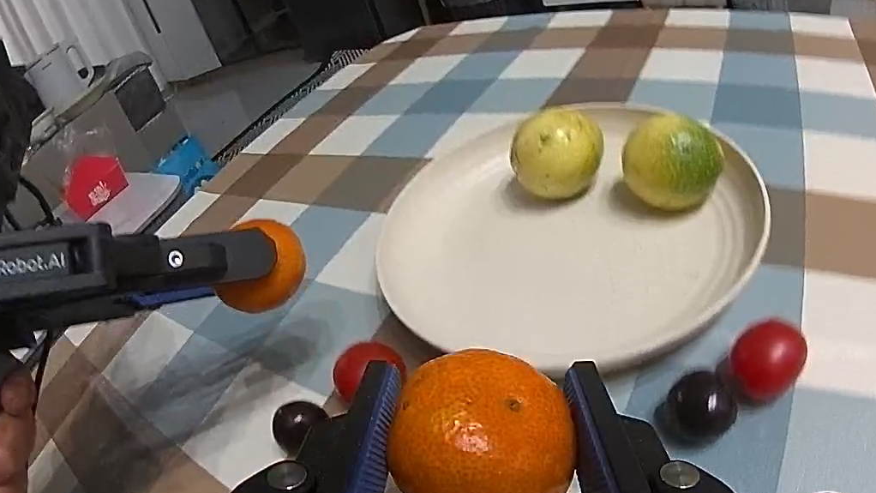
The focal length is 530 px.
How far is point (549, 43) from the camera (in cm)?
50.1
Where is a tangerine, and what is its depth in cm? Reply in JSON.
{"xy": [481, 435], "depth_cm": 9.5}
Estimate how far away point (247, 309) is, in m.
0.194
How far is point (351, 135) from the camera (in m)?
0.453
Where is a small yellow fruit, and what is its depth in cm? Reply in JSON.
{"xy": [557, 145], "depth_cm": 26.8}
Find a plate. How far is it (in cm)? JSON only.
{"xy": [609, 279], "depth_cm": 24.4}
